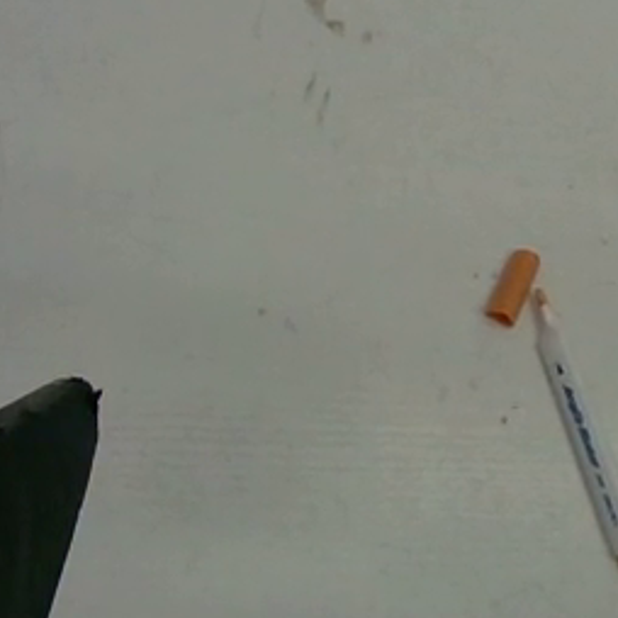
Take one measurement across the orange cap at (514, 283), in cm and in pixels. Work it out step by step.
Actual span ≈ 3.3 cm
Endpoints: (496, 321), (532, 249)
Apparent span = sqrt((532 - 496)^2 + (321 - 249)^2) = 80 px
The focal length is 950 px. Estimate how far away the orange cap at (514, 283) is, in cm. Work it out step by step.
Distance from the camera = focal length * actual span / apparent span = 950 * 3.3 / 80 = 39.2 cm
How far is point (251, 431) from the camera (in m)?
0.343
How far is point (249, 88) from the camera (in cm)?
39.2
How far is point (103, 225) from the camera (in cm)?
35.7
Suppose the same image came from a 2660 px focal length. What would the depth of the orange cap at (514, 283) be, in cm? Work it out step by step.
Distance from the camera = focal length * actual span / apparent span = 2660 * 3.3 / 80 = 109.7 cm
